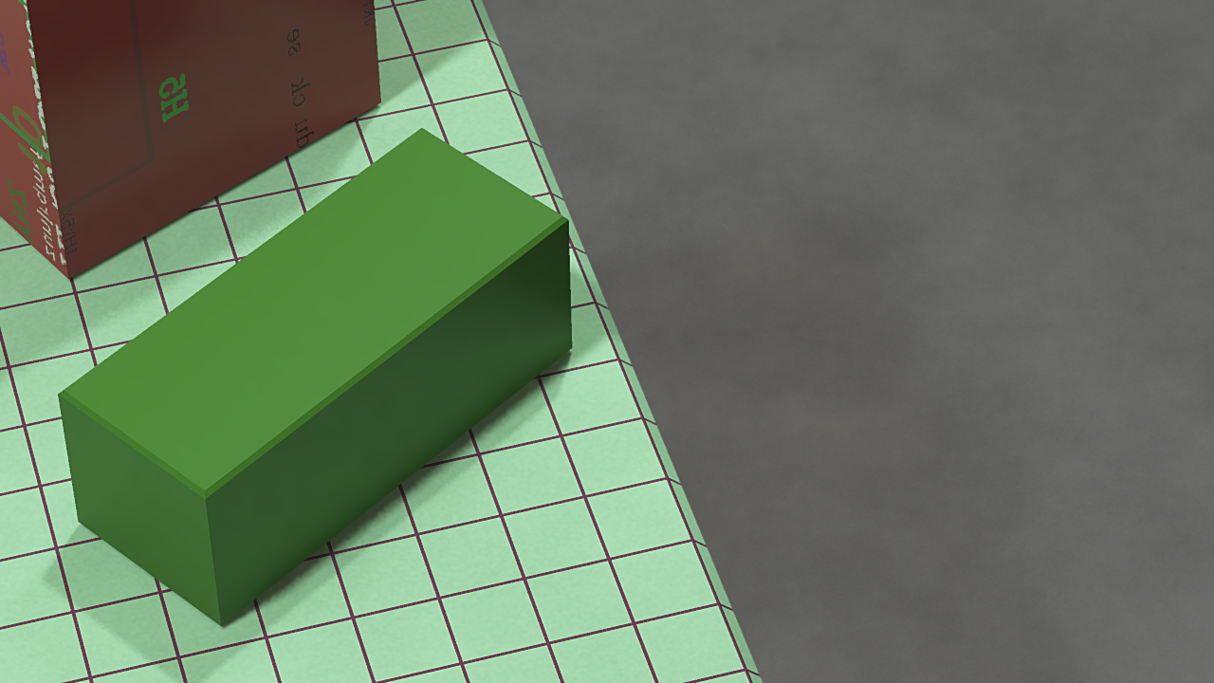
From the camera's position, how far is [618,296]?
1.56 meters

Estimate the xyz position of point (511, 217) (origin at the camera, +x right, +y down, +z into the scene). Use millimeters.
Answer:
(-14, -18, 579)

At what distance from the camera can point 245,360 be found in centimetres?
56.0

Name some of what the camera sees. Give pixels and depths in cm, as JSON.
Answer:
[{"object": "block", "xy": [318, 374], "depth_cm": 55.8}]

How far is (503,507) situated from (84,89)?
0.282ft

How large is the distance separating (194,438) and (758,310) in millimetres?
1010

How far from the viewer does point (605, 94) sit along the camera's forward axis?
1.64m

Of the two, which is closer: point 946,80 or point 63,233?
point 63,233

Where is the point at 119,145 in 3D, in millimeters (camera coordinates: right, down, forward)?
(-72, -29, 601)

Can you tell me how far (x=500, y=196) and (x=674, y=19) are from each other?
3.594 ft

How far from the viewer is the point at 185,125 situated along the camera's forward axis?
1.995 ft

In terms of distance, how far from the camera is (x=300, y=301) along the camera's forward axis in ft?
1.86

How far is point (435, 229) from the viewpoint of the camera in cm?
57.8

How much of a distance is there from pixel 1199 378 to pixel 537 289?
0.97m

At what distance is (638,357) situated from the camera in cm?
153.7

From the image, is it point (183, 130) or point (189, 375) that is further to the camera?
point (183, 130)

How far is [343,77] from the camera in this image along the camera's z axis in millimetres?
627

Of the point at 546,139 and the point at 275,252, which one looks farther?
the point at 546,139
